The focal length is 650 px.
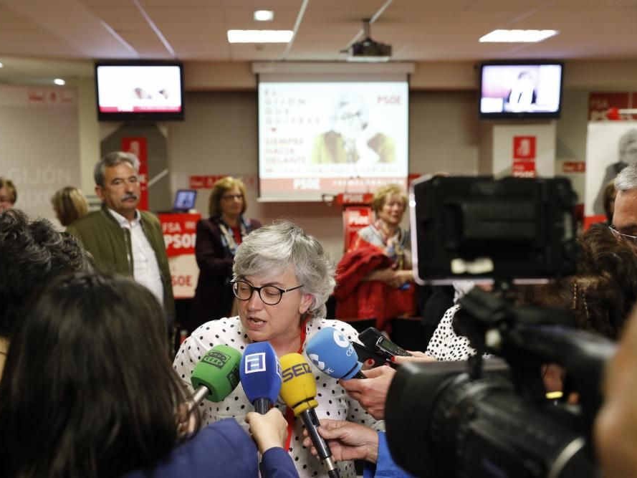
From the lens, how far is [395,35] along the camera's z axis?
6.04 metres

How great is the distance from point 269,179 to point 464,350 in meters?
5.75

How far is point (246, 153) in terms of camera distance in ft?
26.5

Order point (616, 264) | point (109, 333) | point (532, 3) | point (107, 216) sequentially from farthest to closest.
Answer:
point (532, 3) → point (107, 216) → point (616, 264) → point (109, 333)

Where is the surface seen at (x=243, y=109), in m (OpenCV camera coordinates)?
(-0.93, -1.60, 8.01)

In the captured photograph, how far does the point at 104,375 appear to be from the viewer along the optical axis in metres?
1.01

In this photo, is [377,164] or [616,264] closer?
[616,264]

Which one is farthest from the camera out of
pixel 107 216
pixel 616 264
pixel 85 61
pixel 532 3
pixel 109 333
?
pixel 85 61

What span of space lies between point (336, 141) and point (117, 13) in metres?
3.07

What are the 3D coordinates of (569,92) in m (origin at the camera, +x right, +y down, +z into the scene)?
(3.02, -1.76, 7.93)

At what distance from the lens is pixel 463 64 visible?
24.7ft

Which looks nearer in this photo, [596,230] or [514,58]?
[596,230]

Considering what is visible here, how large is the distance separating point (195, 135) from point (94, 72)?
4.92 feet

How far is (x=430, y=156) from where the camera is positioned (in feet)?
26.9

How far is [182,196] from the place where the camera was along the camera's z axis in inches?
286

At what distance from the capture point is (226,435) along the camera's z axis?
1.14 meters

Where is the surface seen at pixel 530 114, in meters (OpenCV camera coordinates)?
(2.35, -1.38, 7.30)

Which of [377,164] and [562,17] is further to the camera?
[377,164]

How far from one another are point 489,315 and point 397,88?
6.99 metres

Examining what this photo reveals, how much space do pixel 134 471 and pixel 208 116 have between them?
727 cm

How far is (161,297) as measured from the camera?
3.93 metres

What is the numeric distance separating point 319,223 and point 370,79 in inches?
71.9

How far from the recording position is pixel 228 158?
8070mm
